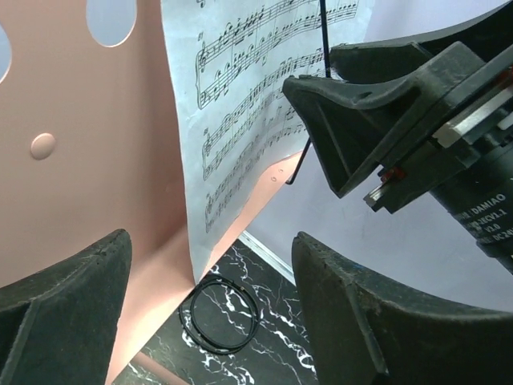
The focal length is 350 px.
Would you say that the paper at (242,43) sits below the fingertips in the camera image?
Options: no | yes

no

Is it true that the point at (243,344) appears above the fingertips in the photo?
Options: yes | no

no

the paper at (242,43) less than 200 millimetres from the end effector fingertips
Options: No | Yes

Yes

